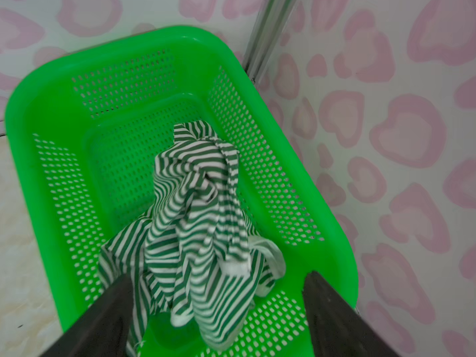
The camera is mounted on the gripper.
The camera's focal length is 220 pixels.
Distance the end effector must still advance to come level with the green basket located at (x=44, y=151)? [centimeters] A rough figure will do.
16cm
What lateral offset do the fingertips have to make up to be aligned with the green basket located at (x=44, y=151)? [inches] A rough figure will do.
left by 7in
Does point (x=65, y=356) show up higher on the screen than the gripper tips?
no
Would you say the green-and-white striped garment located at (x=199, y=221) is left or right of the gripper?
left
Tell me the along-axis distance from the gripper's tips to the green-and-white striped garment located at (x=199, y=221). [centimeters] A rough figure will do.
10cm
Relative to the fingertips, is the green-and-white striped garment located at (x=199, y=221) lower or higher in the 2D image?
higher
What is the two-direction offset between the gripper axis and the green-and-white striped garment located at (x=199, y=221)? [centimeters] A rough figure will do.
left by 1cm, down by 6cm
